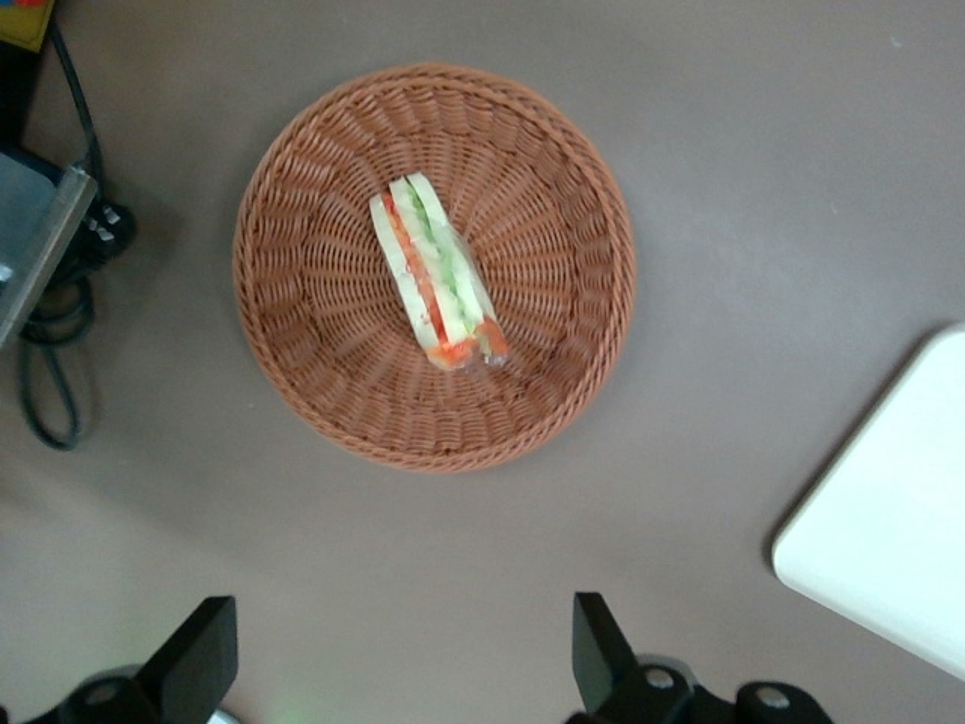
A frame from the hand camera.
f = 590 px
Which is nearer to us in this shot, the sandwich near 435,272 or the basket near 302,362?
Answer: sandwich
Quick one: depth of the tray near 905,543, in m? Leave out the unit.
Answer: 0.522
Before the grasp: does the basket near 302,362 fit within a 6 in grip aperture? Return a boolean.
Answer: False
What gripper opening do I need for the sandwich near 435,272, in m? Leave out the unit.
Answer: 0.051
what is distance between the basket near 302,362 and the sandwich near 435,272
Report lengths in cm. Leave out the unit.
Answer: 15.2
